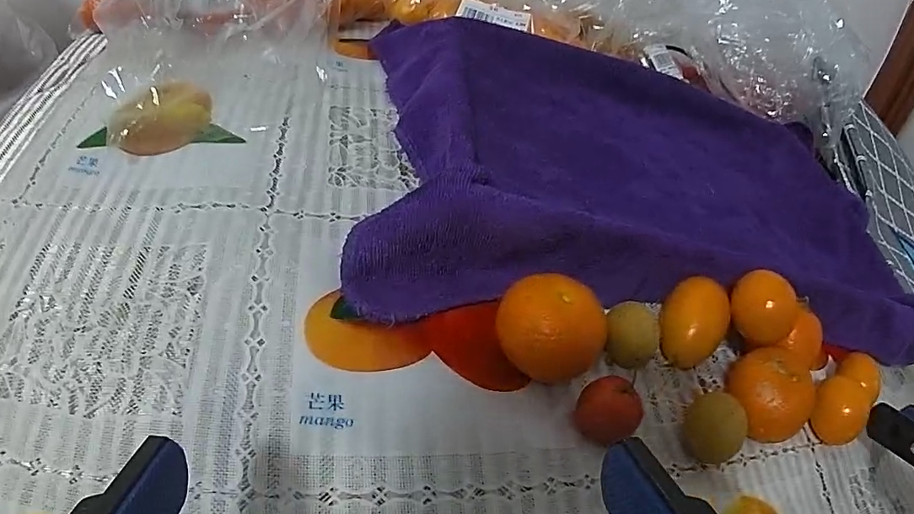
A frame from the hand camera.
Pushing the small red fruit @ (608, 412) leftward: does that bring it nearer the image centre?
[A] no
[B] yes
[B]
When a scanner sweeps this picture from top to bottom, does it reach the small orange fruit @ (552, 321) later than the small red fruit @ (608, 412)?
[A] yes
[B] no
[B]
